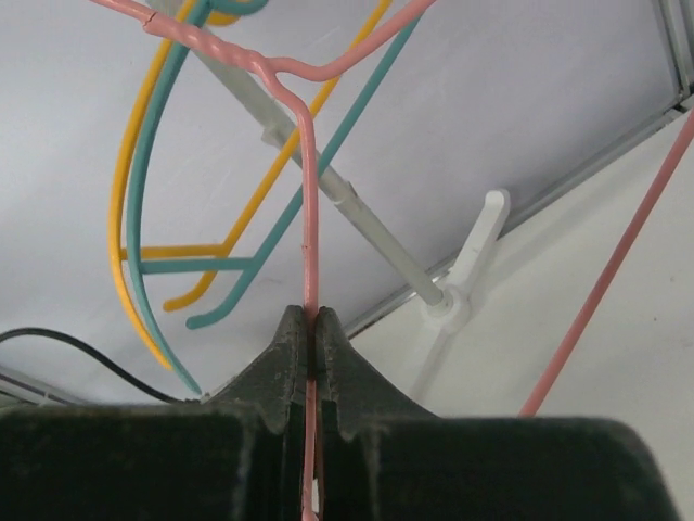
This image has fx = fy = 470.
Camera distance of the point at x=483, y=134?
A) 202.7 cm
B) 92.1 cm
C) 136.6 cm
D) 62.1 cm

D) 62.1 cm

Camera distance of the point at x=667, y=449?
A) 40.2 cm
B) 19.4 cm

A) 40.2 cm

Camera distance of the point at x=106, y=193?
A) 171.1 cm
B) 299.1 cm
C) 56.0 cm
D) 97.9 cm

C) 56.0 cm

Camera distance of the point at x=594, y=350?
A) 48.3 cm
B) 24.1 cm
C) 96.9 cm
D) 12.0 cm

A) 48.3 cm

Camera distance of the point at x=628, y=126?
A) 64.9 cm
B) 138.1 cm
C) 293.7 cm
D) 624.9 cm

A) 64.9 cm

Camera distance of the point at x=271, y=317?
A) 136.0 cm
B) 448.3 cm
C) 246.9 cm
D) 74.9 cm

D) 74.9 cm

